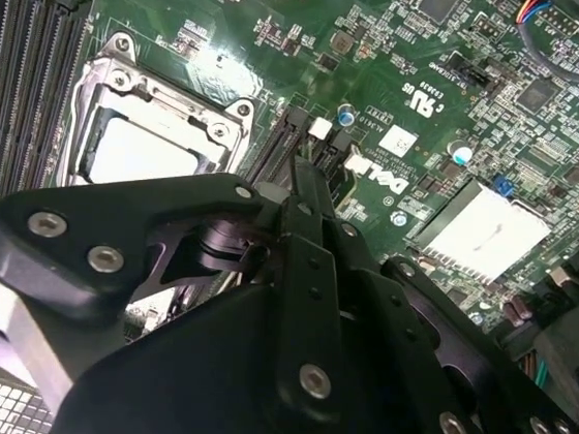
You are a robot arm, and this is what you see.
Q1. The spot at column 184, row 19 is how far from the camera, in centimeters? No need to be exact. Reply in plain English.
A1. From the viewpoint of this photo, the spot at column 184, row 19 is 16 centimeters away.

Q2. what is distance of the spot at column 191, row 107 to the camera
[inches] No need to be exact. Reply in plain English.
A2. From where the picture was taken, the spot at column 191, row 107 is about 7 inches away.

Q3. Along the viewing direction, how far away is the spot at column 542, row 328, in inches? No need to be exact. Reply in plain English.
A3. The camera sees the spot at column 542, row 328 at a depth of 9 inches.

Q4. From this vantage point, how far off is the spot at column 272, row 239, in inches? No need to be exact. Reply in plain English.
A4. The spot at column 272, row 239 appears at a camera distance of 5 inches.

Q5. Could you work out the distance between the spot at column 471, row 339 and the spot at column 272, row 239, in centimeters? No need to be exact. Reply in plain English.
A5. As the crow flies, the spot at column 471, row 339 to the spot at column 272, row 239 is 6 centimeters.

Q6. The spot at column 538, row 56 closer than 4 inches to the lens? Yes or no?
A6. No.

